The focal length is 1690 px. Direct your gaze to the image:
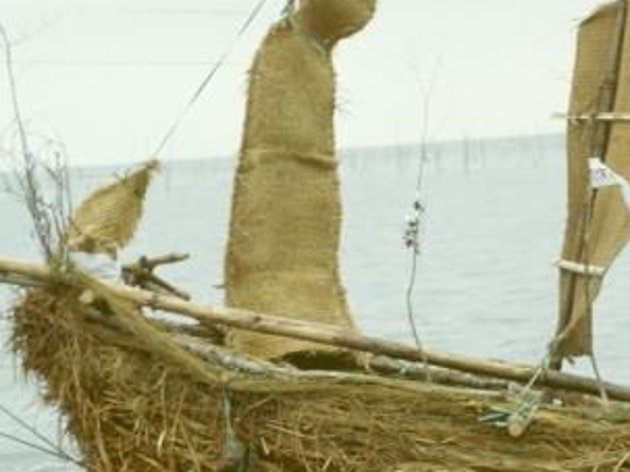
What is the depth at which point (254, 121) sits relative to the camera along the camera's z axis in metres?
11.1

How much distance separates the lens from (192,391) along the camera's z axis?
995cm

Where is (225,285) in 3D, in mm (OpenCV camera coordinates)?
(-589, 330, 11214)

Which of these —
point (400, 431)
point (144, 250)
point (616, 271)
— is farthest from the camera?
point (144, 250)

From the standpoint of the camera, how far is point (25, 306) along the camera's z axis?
10.3 meters

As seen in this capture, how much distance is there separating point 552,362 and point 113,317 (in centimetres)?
287

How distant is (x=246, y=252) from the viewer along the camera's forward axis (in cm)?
1109

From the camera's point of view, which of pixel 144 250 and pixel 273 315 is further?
pixel 144 250

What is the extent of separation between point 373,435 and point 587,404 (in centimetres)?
144

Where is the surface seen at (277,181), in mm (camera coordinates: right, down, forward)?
(-244, -354, 11148)

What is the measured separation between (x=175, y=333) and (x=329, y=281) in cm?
131

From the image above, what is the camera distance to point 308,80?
11270 millimetres

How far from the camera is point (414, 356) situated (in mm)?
9987

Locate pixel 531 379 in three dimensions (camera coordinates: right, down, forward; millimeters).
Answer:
(1273, 845, 9894)

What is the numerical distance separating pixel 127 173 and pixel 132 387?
1.59 m

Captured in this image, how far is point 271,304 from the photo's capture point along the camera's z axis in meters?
11.1

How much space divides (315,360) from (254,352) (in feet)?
1.69

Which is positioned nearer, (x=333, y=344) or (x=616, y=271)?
(x=333, y=344)

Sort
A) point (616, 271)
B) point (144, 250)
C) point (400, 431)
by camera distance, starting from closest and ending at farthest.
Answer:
point (400, 431) → point (616, 271) → point (144, 250)

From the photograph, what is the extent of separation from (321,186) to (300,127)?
0.42 m

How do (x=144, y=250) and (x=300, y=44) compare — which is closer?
(x=300, y=44)

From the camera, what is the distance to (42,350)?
10.3 metres

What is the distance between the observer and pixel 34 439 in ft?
54.9
